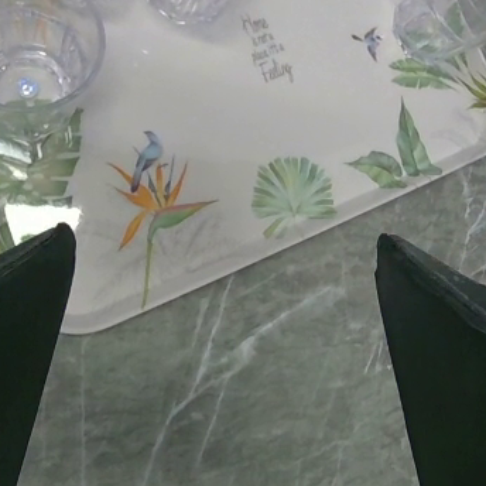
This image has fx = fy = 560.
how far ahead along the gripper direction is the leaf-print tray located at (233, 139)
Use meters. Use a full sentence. The approach-axis offset between the TCP and the leaf-print tray is 0.203 metres.
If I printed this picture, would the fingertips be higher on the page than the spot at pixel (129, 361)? Yes.
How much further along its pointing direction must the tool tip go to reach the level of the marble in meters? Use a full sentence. The gripper's remaining advance to be level with the marble is 0.045 metres.
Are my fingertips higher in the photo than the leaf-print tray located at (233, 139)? No.
